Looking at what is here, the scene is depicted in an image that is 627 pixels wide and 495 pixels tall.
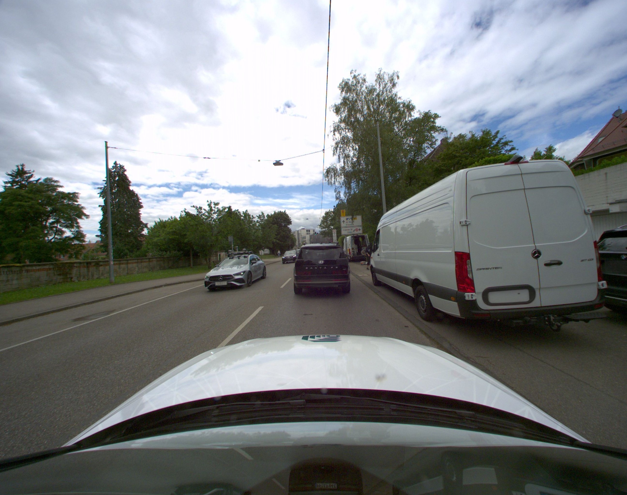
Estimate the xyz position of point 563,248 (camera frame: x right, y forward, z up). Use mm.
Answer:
(3415, 3269, -34)

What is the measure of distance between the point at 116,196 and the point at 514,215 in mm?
57278

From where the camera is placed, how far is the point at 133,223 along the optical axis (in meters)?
44.4

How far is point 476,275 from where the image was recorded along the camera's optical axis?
10.8 ft

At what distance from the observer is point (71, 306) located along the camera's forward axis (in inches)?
323

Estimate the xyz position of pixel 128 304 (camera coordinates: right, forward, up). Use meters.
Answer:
(-6.71, 8.32, -2.04)

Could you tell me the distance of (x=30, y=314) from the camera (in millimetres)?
7170

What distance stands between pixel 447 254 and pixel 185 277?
17.2 m

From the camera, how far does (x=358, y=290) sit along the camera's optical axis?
829cm

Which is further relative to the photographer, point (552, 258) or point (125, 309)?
point (125, 309)

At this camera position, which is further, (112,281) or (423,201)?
(112,281)

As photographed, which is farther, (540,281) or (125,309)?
(125,309)

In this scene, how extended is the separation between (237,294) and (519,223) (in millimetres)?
7712

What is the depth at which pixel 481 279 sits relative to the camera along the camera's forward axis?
10.8ft

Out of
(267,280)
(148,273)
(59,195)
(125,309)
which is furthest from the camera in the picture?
(59,195)

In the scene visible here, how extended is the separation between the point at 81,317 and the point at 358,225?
19.2 meters

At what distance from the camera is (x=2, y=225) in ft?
109

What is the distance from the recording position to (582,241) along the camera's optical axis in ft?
10.8

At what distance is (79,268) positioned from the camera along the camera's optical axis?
15.0 meters

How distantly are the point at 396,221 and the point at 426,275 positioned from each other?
6.96 feet

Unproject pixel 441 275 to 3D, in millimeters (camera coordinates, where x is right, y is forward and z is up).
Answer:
(2027, 3860, -479)

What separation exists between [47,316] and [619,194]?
17.9 metres

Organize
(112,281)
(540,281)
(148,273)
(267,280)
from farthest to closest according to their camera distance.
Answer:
(148,273) > (112,281) > (267,280) > (540,281)
